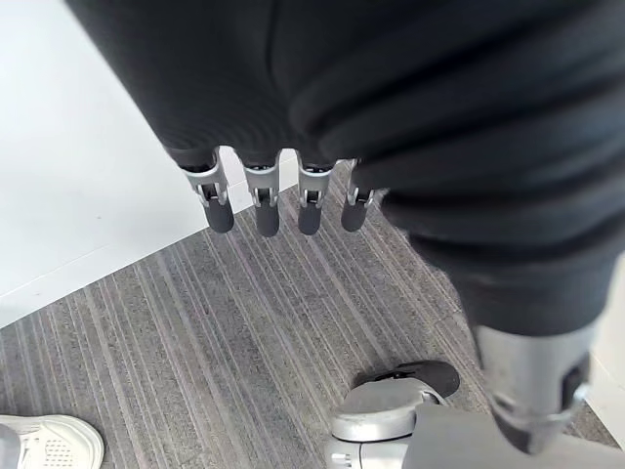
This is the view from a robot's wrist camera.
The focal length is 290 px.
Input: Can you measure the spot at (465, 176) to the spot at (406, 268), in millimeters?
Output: Close to 568 mm.
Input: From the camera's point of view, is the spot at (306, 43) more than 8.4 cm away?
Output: Nope
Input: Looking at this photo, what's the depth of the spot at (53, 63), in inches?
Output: Roughly 12.6 in from the viewpoint.
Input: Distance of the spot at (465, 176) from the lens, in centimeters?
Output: Depth: 6.0 cm.
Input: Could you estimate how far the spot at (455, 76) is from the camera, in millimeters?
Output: 49 mm.
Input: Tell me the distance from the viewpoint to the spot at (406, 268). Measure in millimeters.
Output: 605 mm from the camera.
